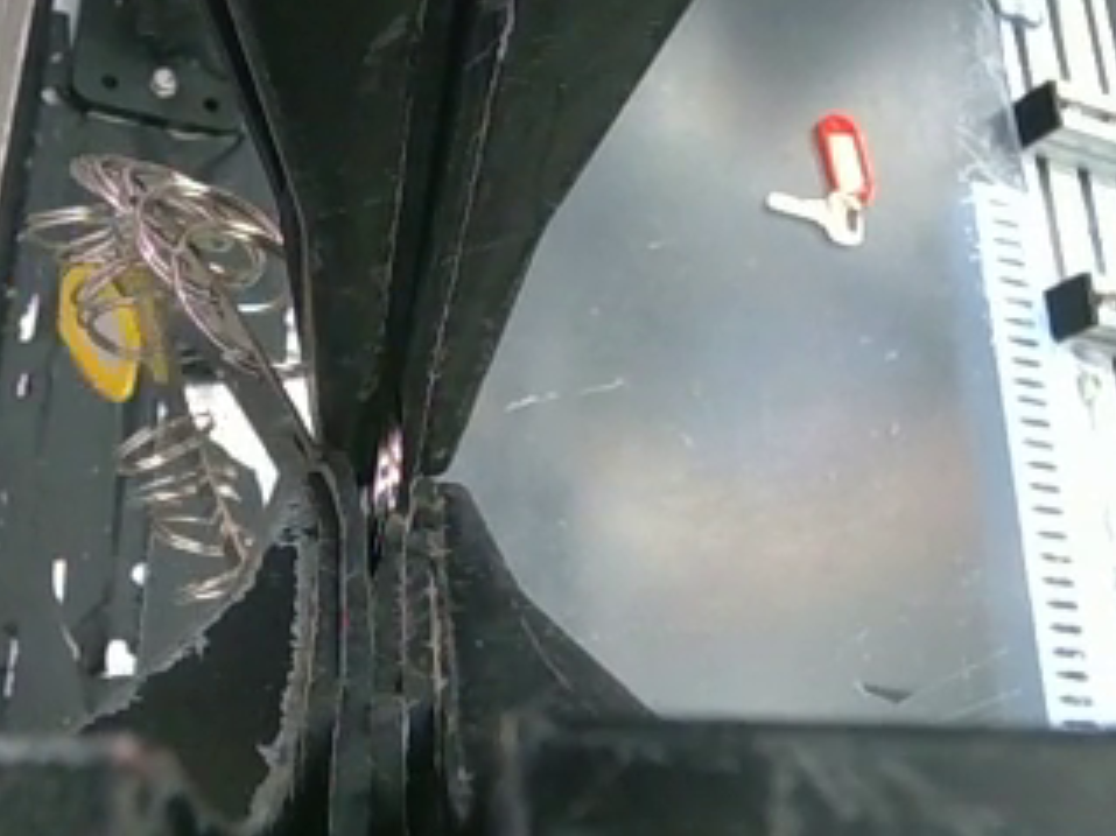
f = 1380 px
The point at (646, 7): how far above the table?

40.1 cm.

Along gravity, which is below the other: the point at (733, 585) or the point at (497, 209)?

The point at (733, 585).

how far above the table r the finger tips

33.6 cm.

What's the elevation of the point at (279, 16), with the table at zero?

39.4 cm.

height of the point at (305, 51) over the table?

39.1 cm.

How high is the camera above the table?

47.2 cm.

